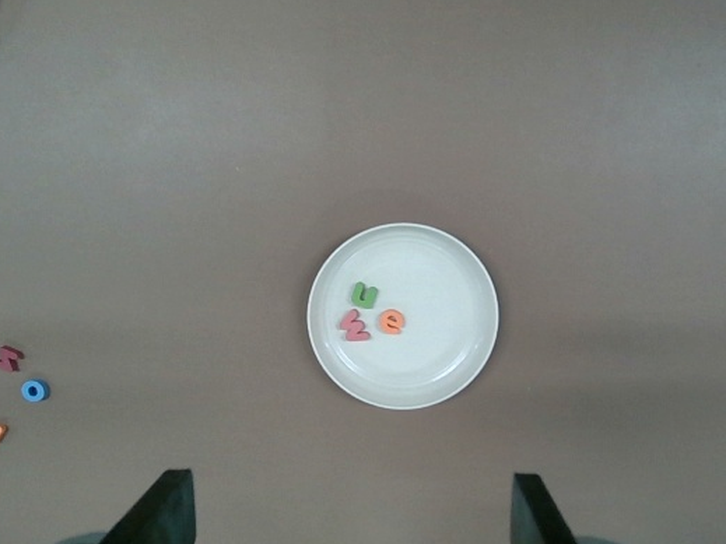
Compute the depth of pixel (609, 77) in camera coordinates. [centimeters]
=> Roughly 53.6 centimeters
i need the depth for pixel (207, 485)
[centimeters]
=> Roughly 62.7 centimeters
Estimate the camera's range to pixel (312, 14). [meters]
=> Roughly 0.549 meters
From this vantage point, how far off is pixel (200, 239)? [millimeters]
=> Roughly 588 millimeters
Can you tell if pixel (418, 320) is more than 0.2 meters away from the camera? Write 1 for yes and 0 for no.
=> 1
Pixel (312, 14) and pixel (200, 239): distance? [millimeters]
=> Roughly 257 millimeters
